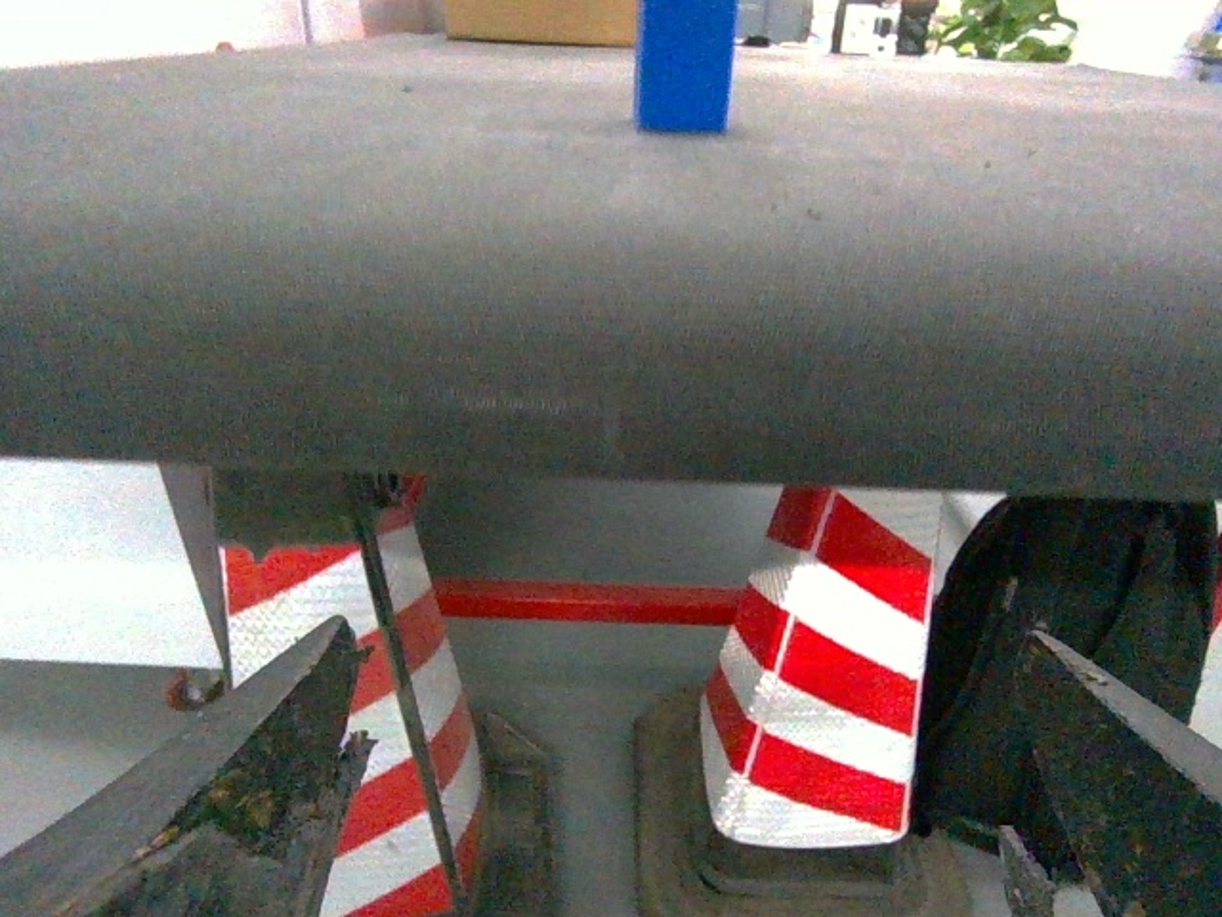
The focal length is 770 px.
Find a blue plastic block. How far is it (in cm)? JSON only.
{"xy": [686, 65], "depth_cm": 35.7}
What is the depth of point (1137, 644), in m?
0.769
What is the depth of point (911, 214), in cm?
25.4
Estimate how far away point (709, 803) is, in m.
0.831
